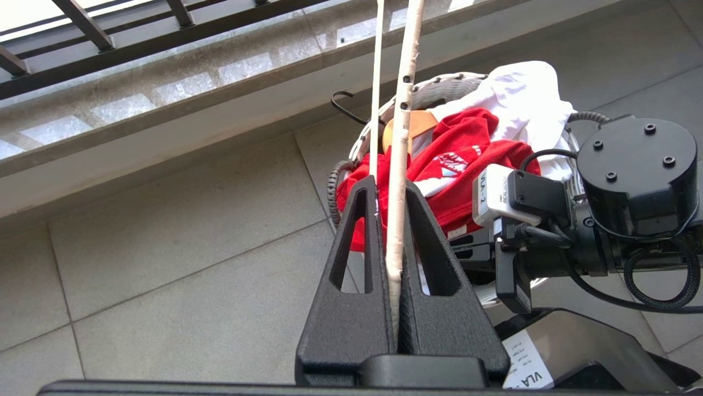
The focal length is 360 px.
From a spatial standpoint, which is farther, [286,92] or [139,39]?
[286,92]

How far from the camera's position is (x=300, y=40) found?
2.190 feet

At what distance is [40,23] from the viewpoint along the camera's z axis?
53.6 cm

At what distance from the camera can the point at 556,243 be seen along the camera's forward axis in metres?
0.33

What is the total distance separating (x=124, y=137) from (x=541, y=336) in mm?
805

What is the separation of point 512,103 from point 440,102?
0.13 meters

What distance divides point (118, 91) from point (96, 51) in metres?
0.09

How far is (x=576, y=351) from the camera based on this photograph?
0.58 m

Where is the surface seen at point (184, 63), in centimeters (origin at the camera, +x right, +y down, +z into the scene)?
(-29.7, -24.0, 63.1)

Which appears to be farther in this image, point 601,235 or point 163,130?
point 163,130

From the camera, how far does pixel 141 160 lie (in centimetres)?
75.2

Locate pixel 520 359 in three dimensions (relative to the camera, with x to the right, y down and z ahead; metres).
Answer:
(0.271, 0.258, 0.573)

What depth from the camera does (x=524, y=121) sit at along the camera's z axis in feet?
1.88

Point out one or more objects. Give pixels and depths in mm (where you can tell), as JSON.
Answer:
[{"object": "red garment", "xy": [467, 142]}, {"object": "cream wire hanger", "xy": [403, 110]}, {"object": "white garment", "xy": [522, 93], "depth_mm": 587}, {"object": "laundry basket", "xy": [439, 88], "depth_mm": 637}]

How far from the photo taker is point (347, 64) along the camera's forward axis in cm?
73.3

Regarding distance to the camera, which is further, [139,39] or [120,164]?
[120,164]

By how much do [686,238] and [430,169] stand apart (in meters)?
0.30

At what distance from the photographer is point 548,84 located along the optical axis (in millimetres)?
599
